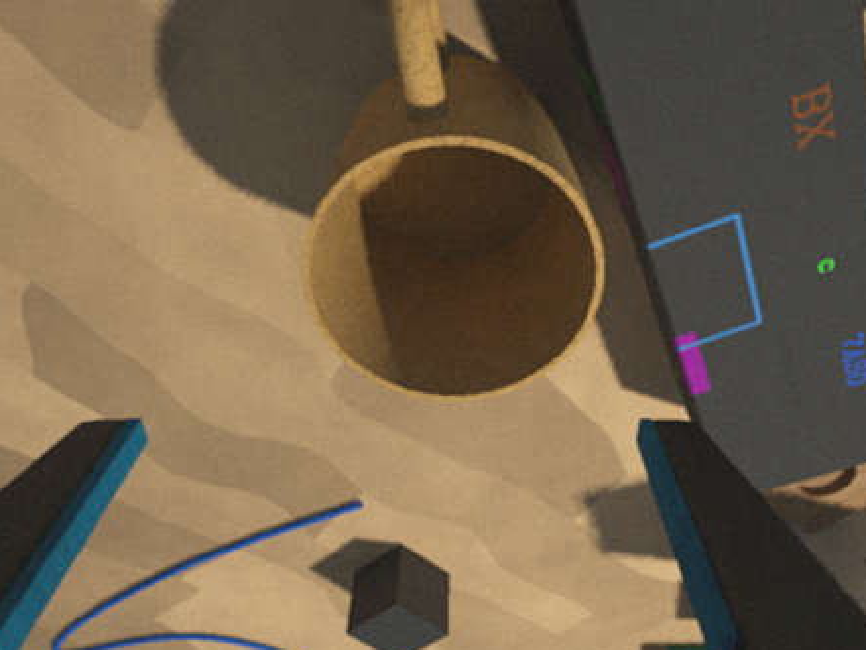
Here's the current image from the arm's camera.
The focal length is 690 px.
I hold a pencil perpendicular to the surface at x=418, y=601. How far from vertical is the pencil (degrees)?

About 89 deg

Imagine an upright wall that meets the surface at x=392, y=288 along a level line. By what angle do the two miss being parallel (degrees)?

About 1 deg

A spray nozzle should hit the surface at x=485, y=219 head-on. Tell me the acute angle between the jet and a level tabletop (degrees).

About 90 deg

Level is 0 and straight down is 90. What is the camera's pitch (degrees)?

About 56 deg

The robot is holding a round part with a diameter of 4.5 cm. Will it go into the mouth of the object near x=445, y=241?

Yep

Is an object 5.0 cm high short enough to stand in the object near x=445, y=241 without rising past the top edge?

Yep

